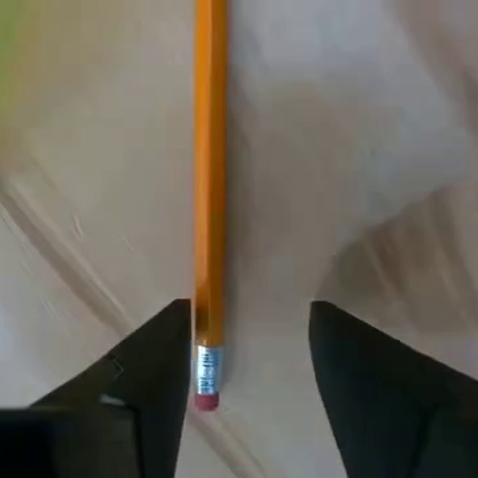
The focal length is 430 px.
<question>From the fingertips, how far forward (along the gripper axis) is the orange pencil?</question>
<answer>12 millimeters more.</answer>
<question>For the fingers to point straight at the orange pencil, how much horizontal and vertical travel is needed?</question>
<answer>10 millimeters left and 68 millimeters up in the gripper's own frame.</answer>
